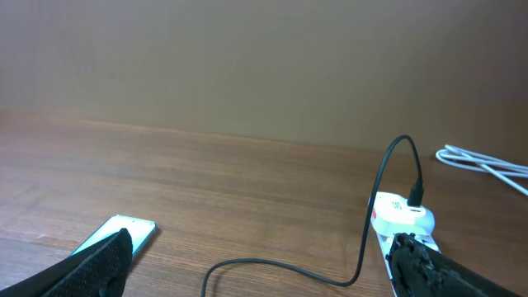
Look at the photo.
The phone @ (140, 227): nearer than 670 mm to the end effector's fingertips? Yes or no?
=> Yes
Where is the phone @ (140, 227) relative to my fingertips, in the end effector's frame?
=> 158 mm to the left; 167 mm down; 199 mm forward
